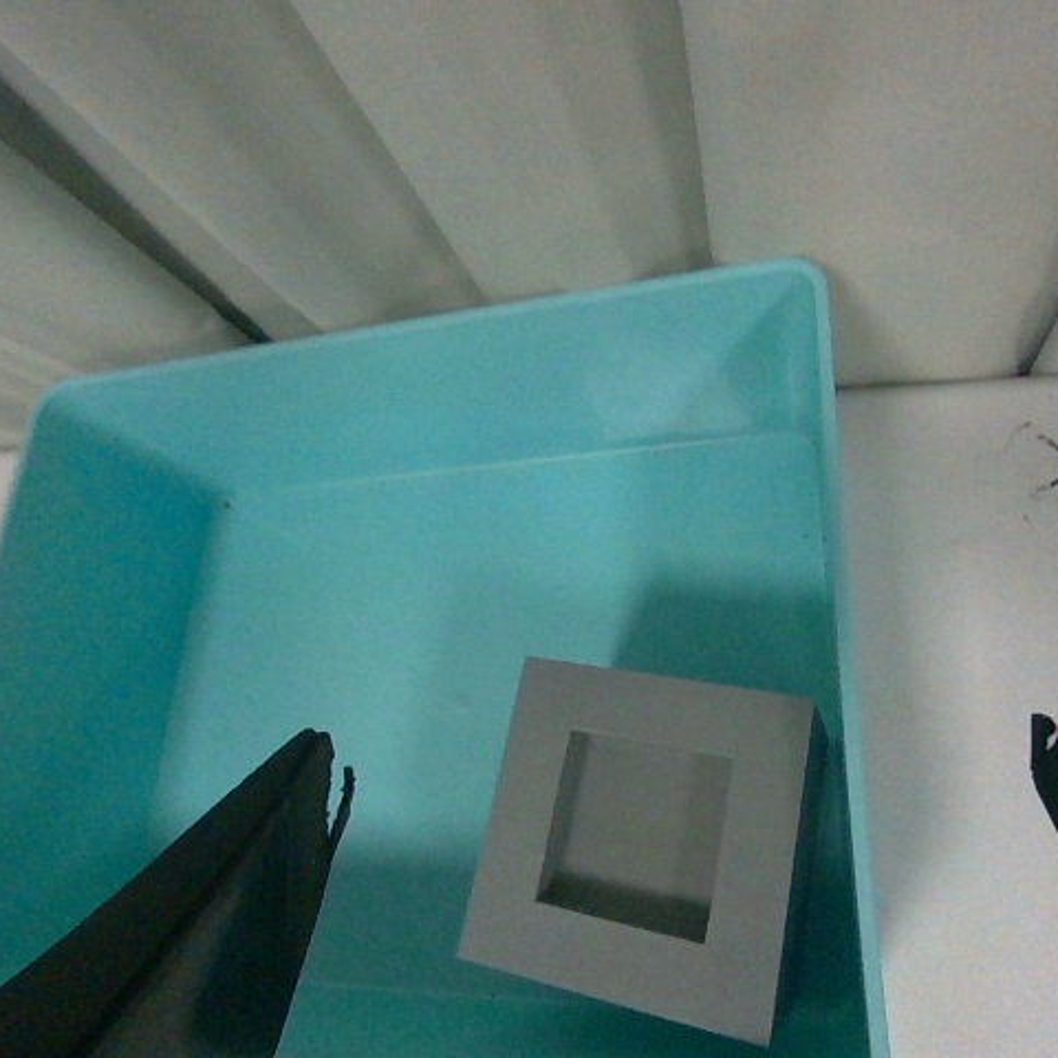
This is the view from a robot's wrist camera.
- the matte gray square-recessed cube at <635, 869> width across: 8.9 cm
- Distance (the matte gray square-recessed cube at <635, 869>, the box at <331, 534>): 23.5 cm
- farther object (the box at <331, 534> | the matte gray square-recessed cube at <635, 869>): the box
